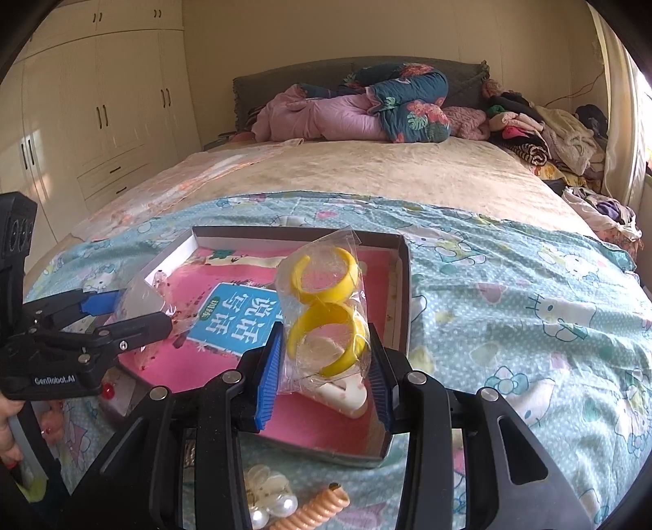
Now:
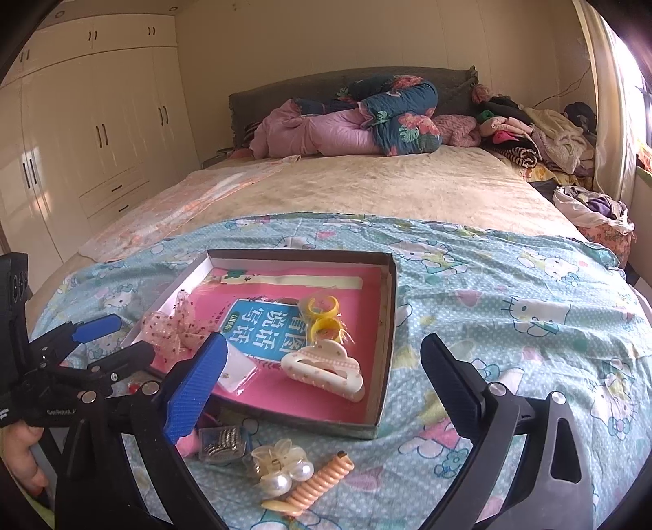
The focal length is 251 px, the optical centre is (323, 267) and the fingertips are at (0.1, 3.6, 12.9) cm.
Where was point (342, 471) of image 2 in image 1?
[333, 508]
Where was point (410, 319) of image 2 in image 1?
[424, 314]
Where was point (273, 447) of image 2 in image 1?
[247, 473]
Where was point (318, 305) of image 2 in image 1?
[313, 290]
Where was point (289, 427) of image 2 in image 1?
[269, 446]
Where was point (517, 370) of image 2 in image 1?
[549, 381]
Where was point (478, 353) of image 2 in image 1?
[503, 359]
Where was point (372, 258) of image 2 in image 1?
[379, 240]
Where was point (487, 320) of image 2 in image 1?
[515, 320]
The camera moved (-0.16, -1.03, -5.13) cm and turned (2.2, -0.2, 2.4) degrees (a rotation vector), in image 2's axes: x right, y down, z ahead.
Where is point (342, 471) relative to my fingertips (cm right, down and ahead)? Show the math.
Match in image 1: (333, 508)
Lens distortion: too large to triangulate
Estimated depth ≈ 13.7 cm
Right of the camera ≈ 1.4 cm
Down from the camera ≈ 14.8 cm
From the fingertips = (right, down, depth) − fingertips = (1.4, 14.8, 13.7) − (0.1, 3.6, 12.9) = (1.3, 11.2, 0.8) cm
Between the fingers? no
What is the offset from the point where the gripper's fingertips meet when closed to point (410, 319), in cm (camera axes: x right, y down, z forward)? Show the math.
Match in image 1: (424, 314)
Lens distortion: too large to triangulate
Estimated depth ≈ 25.4 cm
Right of the camera ≈ 9.3 cm
Down from the camera ≈ 5.5 cm
From the fingertips = (right, down, depth) − fingertips = (9.3, 5.5, 25.4) − (0.1, 3.6, 12.9) = (9.2, 1.9, 12.5) cm
Between the fingers? no
